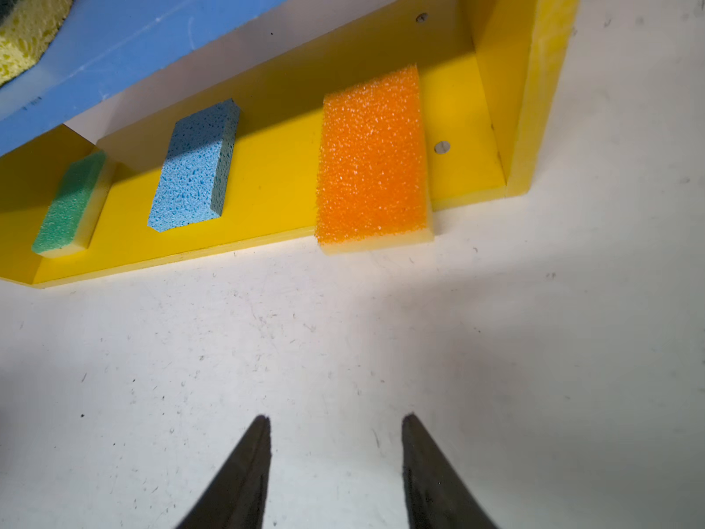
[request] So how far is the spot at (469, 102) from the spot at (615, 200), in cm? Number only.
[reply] 10.0
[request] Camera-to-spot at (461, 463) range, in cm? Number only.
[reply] 14.5
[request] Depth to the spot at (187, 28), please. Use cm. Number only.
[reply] 8.9
